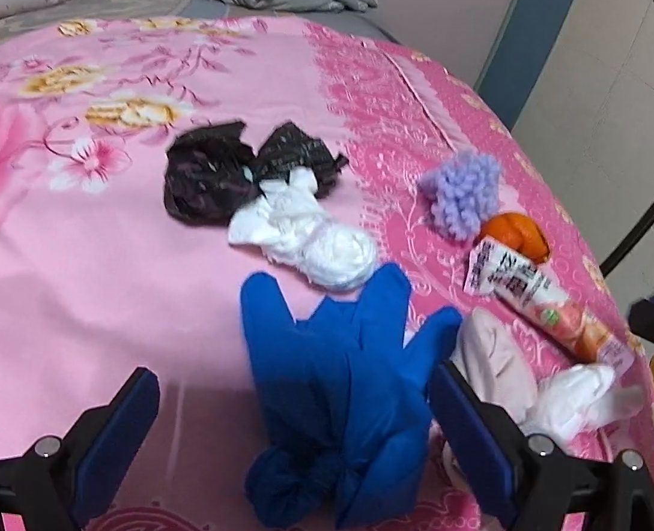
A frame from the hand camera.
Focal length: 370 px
Could you check which is nearer to the camera, pixel column 519, row 36 or the white wad at column 311, row 240? Tell me briefly.
The white wad at column 311, row 240 is closest.
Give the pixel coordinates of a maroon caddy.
This image doesn't seem to have a maroon caddy in it.
Camera-to-crumpled black bag at column 227, row 167 range? Tell me briefly.
Close to 7.6 inches.
Is a blue glove in the frame? Yes or no?
yes
Find the distance between pixel column 369, row 342 and the camera. Tell me briefly.
Somewhere near 6.5 inches.
How far is it from pixel column 163, row 393 over to pixel column 490, row 504? Tell me briefly.
Best guess: 4.9 inches.
